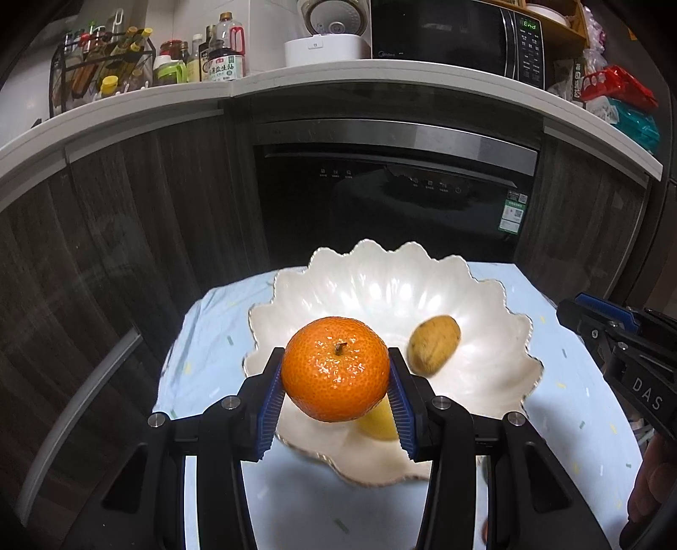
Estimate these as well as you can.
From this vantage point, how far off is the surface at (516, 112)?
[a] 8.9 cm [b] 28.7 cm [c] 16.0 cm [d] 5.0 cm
b
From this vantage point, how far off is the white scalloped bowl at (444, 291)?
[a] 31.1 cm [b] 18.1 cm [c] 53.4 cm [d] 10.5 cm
a
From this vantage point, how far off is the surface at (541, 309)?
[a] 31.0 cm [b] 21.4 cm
a
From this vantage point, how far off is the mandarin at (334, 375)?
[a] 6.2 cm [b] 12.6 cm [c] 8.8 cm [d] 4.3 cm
c
